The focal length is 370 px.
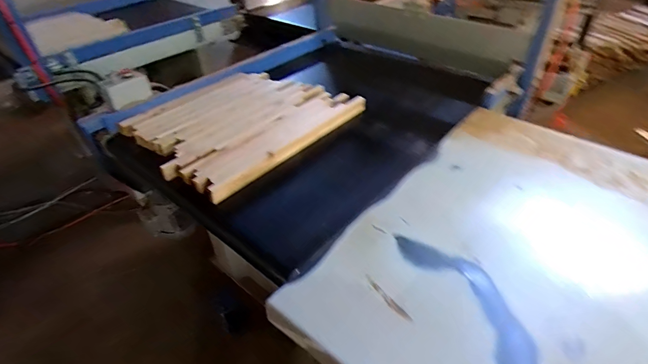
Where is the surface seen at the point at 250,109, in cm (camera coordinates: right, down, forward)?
(-23.0, -22.8, 117.6)

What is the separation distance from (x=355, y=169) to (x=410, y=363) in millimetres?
556

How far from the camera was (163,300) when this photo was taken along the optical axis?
188.0 cm

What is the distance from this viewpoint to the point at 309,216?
2.834ft

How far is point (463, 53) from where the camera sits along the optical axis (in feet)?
6.080

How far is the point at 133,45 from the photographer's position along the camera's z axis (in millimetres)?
1760

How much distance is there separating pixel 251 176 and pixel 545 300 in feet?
2.258

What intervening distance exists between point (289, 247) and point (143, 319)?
4.608ft

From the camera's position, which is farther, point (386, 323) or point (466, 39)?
point (466, 39)

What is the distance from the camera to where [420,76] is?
195.8 centimetres

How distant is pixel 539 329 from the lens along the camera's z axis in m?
0.614

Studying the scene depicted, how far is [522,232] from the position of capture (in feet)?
2.614

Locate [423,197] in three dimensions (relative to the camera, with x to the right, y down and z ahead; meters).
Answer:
(0.233, 0.035, 0.876)

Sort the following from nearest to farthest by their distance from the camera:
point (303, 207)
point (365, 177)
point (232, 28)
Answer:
point (303, 207) < point (365, 177) < point (232, 28)

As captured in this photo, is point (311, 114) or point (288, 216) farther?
point (311, 114)

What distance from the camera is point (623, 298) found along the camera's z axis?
2.205 feet

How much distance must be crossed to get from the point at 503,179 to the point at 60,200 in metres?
2.373

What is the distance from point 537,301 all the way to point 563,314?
1.61 inches

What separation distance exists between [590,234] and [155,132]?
1.112 m

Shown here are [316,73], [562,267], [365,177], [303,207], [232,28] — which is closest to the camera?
[562,267]

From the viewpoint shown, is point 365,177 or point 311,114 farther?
point 311,114

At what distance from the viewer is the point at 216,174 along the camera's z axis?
3.018ft

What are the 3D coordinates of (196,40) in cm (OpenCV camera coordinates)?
(-71.0, -79.0, 208.9)
